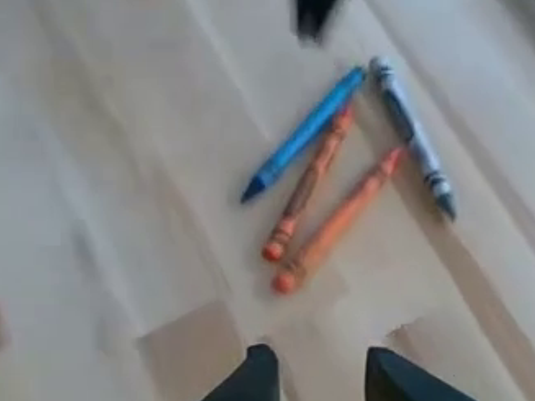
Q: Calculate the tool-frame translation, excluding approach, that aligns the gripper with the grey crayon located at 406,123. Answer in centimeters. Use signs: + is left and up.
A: -5.0, 3.6
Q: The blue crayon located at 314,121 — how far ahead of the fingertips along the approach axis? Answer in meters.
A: 0.163
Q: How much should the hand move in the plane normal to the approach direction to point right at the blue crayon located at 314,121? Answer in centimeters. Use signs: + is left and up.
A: -0.6, 3.7
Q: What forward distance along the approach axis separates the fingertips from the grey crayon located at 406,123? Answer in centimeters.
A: 16.8
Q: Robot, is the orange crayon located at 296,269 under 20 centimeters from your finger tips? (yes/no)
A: yes
